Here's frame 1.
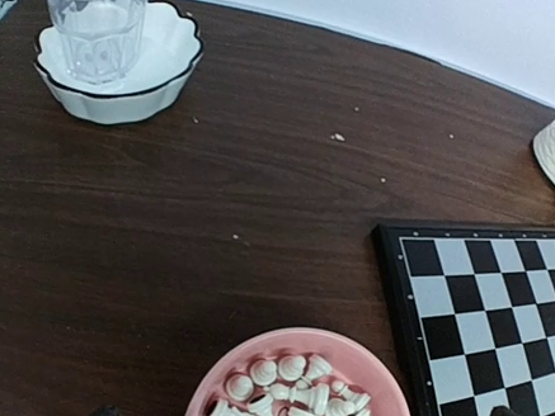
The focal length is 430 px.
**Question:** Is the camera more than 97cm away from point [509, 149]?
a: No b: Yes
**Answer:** a: No

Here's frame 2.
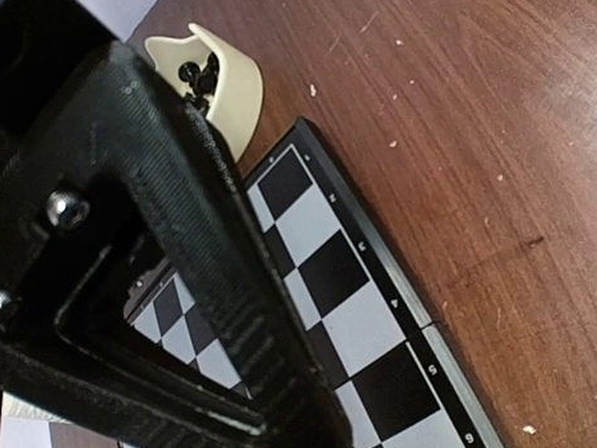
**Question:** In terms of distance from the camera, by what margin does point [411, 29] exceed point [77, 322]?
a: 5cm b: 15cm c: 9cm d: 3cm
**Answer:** b: 15cm

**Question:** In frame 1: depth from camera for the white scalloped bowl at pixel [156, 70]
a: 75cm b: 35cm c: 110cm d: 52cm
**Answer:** b: 35cm

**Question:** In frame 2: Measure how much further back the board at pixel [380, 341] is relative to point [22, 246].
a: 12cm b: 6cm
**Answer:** a: 12cm

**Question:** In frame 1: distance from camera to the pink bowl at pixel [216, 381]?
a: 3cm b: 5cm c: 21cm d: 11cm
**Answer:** c: 21cm

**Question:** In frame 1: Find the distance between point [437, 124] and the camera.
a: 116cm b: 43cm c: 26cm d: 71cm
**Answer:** b: 43cm

